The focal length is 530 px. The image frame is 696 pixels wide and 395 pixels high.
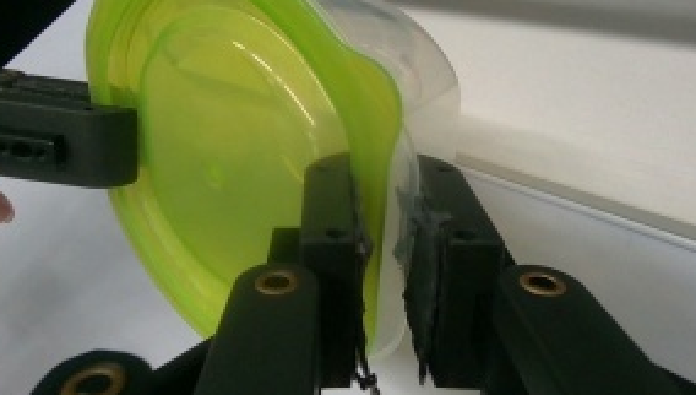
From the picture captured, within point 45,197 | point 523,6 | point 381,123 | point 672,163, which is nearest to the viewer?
point 381,123

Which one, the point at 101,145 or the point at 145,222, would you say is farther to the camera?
the point at 145,222

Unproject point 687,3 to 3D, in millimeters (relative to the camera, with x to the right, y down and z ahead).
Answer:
(143, -82, 226)

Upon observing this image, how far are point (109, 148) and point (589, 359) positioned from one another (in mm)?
125

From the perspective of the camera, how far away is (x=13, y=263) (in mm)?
299

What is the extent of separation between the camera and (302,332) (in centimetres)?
6.1

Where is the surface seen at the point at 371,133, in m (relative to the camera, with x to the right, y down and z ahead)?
(0.004, -0.011, 0.096)

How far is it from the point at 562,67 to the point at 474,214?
0.567 ft

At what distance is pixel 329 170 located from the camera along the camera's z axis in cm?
9.7

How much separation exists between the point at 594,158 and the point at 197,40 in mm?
152

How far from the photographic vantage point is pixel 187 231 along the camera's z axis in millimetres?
160

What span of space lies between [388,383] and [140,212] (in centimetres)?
10.6

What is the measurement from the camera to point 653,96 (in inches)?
8.16

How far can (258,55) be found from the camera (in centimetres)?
11.2

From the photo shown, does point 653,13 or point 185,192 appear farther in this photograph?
point 653,13

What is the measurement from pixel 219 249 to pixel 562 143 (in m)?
0.14

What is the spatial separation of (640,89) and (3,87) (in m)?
0.23

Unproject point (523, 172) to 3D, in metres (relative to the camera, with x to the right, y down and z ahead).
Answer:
(0.068, -0.010, 0.209)

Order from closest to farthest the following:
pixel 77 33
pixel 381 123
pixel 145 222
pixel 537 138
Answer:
pixel 381 123
pixel 145 222
pixel 537 138
pixel 77 33

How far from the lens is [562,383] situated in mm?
55

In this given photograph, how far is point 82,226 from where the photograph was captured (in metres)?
0.30

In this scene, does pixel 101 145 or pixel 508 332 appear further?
pixel 101 145

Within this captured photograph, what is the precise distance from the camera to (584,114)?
0.701ft
